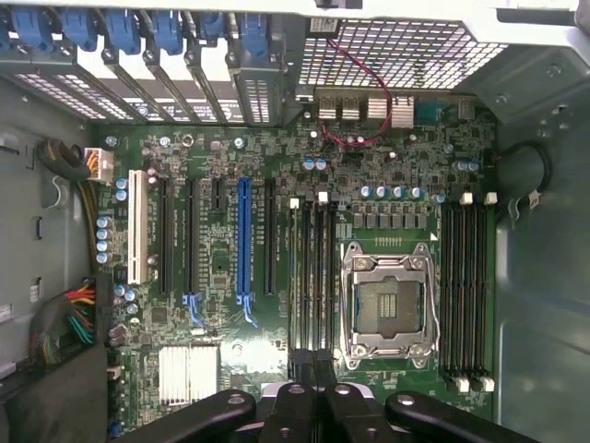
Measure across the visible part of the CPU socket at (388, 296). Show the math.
Actual size ≈ 8.2 cm
Opposite edges: (388, 255), (390, 358)
Size in the image = √((390 - 388)² + (358 - 255)²) = 103 px
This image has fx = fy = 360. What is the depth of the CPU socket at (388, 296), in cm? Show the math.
Depth = focal length · actual size / size in the image = 360 · 8.2 / 103 = 28.7 cm
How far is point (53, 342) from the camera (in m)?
0.22
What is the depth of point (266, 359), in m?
0.29
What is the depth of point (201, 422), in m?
0.08
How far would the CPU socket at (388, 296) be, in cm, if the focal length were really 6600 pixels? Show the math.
Depth = focal length · actual size / size in the image = 6600 · 8.2 / 103 = 525.4 cm
